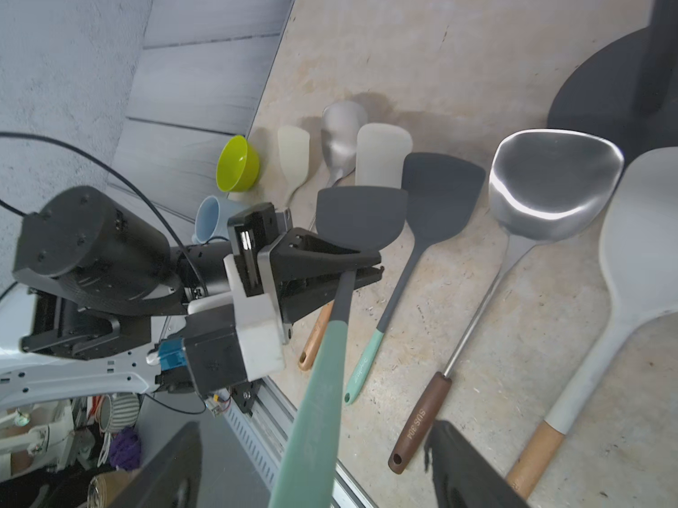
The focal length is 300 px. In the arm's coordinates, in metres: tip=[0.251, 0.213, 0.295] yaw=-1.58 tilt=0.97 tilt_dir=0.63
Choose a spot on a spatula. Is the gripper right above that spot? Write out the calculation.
Spatula: at (319, 384)
Spot straight below the gripper: (506, 368)
Error right in the image: about -0.020 m
Error up in the image: about 0.008 m (as if seen from straight overhead; perspective puts the point's pixel below the landing spot)
Image right, in the arm's axes = (cos(yaw), sin(yaw)) = (cos(-1.58), sin(-1.58)) = (-0.009, -1.000)
Image up, in the arm's axes = (-sin(yaw), cos(yaw)) = (1.000, -0.009)
Move = error right * image right + error up * image up = -0.020 * (-0.009, -1.000) + 0.008 * (1.000, -0.009) = (0.008, 0.020) m
Goal = tip + move = (0.251, 0.213) + (0.008, 0.020) = (0.259, 0.233) m
Distance to move = sqrt(0.008^2 + 0.020^2) = 0.022 m
Lined up (within 0.02 m)? 0.022 >= 0.02, so no
